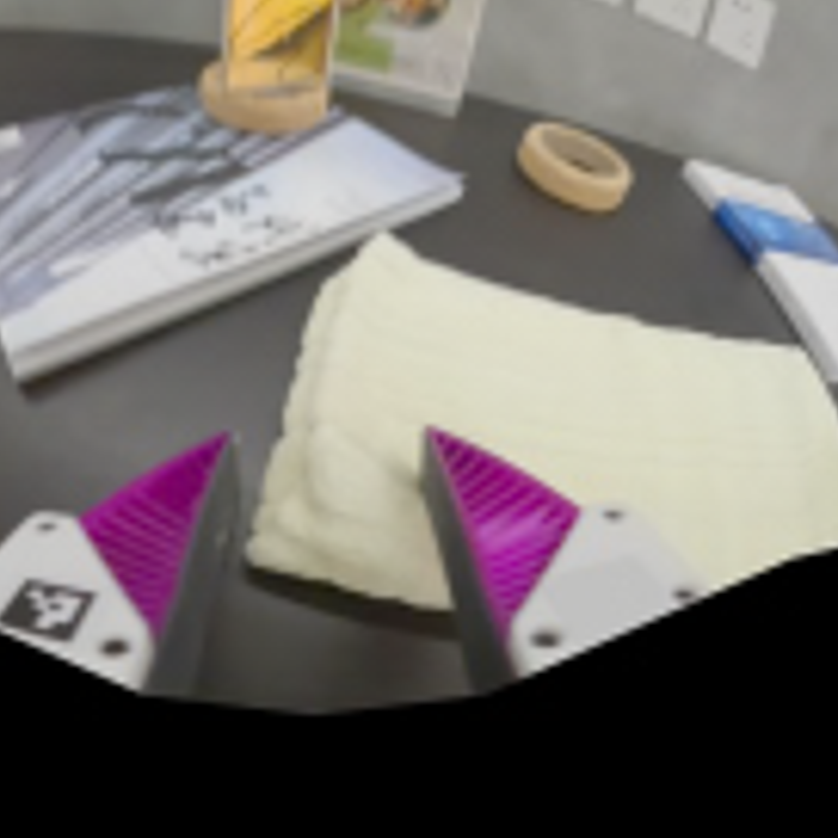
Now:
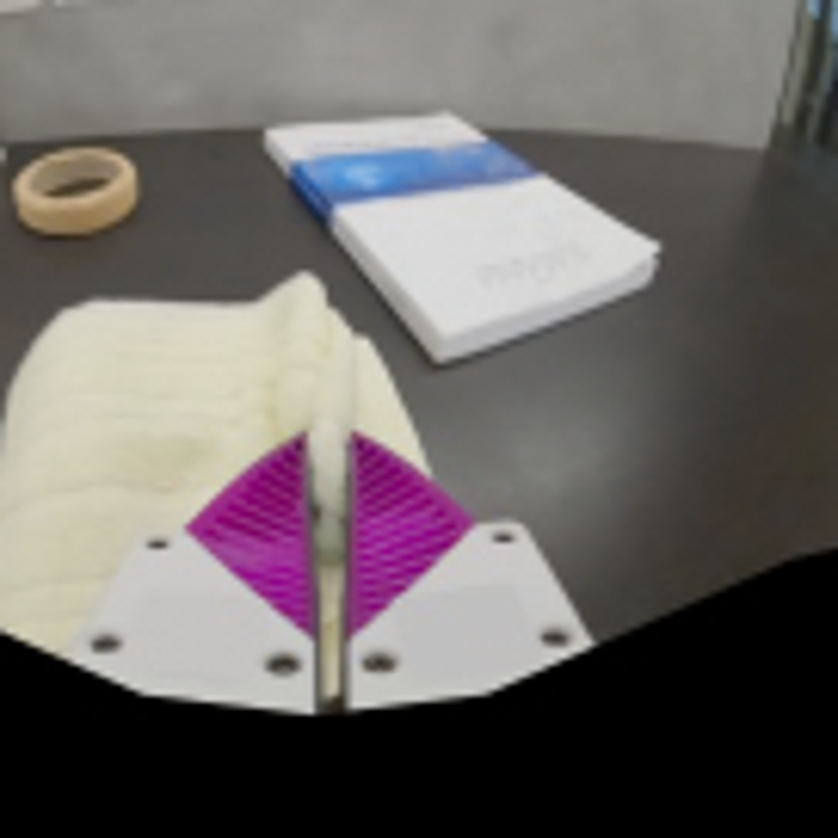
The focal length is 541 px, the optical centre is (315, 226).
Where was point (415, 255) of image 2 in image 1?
[814, 304]
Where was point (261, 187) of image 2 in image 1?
[688, 211]
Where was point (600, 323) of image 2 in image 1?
out of view
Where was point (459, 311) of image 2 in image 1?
out of view
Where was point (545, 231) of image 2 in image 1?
out of view
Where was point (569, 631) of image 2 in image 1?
on the gripper
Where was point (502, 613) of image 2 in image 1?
on the gripper
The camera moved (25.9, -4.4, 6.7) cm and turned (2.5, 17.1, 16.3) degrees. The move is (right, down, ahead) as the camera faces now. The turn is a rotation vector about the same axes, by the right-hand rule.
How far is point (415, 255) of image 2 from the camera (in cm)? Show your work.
Same point in image 1: (814, 304)
Lens distortion: too large to triangulate
Depth ≈ 34.2 cm
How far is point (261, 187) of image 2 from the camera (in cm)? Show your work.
Same point in image 1: (688, 211)
Lens distortion: too large to triangulate
Depth ≈ 45.0 cm
